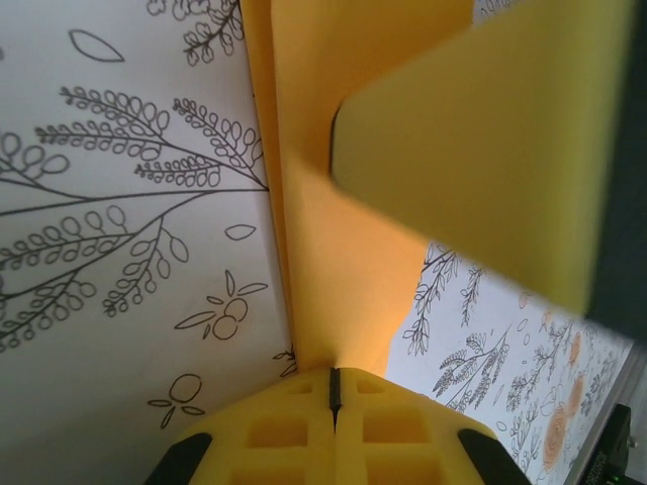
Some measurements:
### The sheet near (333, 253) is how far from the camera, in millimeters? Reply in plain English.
The sheet near (333, 253) sits 88 mm from the camera.

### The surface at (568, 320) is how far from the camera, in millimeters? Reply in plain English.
The z-distance from the camera to the surface at (568, 320) is 233 mm.

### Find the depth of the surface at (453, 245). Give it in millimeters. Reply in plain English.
The depth of the surface at (453, 245) is 47 mm.

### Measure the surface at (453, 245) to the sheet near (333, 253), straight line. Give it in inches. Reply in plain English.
In the real scene, the surface at (453, 245) and the sheet near (333, 253) are separated by 1.7 in, point to point.

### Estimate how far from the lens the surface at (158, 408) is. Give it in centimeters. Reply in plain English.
The surface at (158, 408) appears at a camera distance of 6.9 cm.

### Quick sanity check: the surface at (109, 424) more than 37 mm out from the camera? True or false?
true

